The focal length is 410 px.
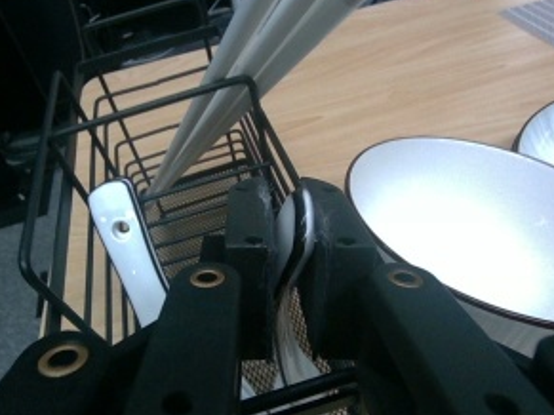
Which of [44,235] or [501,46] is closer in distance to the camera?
[501,46]

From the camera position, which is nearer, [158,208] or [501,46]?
[158,208]

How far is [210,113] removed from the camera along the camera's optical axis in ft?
0.55

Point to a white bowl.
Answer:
(497, 229)

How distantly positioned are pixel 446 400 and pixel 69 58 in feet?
5.07

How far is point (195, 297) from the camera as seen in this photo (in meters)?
0.07

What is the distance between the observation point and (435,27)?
45.9cm

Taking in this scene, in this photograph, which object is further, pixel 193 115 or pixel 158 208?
pixel 158 208

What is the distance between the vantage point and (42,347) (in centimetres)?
5.7

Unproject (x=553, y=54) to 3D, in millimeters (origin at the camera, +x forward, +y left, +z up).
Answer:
(394, -251, 140)

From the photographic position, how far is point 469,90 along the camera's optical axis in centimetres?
37.2

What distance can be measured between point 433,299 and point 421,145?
6.11 inches

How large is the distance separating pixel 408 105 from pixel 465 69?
0.08 meters

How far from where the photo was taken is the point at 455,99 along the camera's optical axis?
1.202 feet

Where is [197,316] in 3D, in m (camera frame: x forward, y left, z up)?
(0.063, 0.012, -0.017)

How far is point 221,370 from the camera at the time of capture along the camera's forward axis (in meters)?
0.05

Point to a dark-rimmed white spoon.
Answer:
[296, 233]

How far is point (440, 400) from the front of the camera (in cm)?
5.1

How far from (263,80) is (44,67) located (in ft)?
4.77

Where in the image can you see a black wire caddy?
[61, 151]
